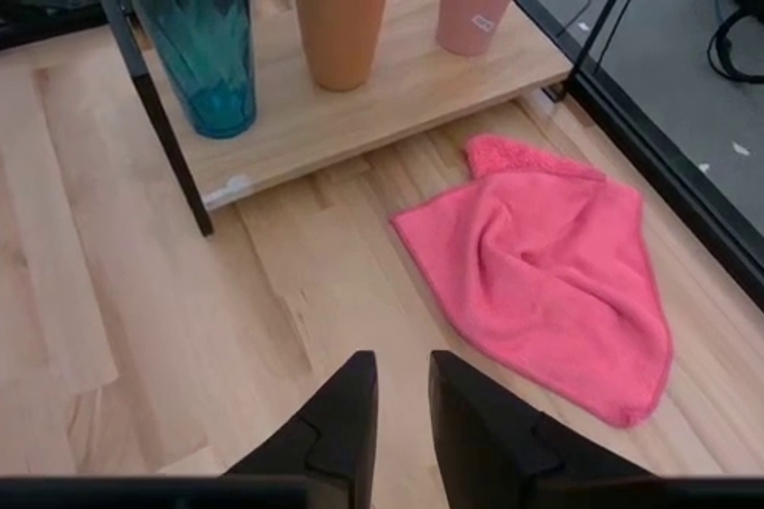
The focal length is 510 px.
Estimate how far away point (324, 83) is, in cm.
47.6
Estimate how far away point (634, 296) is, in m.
0.442
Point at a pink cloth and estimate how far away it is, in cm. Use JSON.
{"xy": [551, 280], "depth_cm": 43.0}
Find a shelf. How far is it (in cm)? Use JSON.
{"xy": [382, 108], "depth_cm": 47.8}
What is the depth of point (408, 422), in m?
0.394
